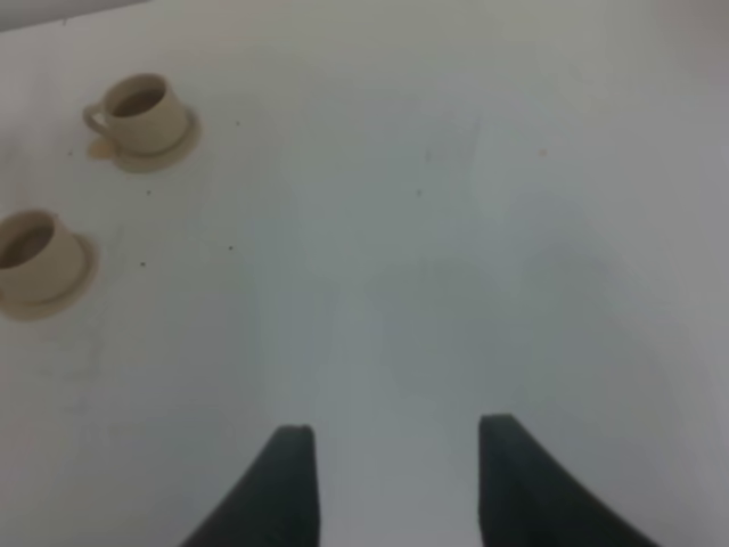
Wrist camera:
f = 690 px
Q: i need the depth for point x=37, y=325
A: Roughly 0.422 m from the viewpoint.
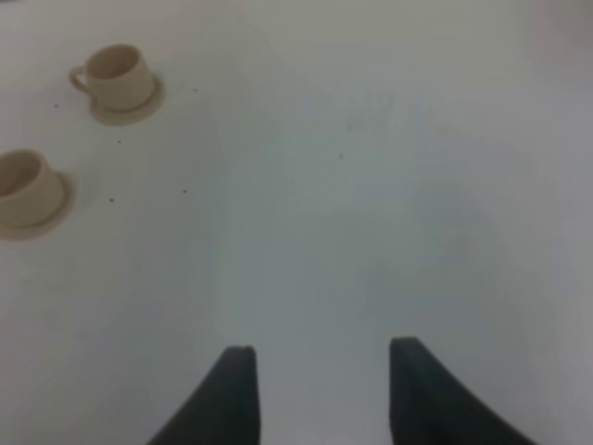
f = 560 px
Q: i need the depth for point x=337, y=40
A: Roughly 0.567 m from the viewpoint.
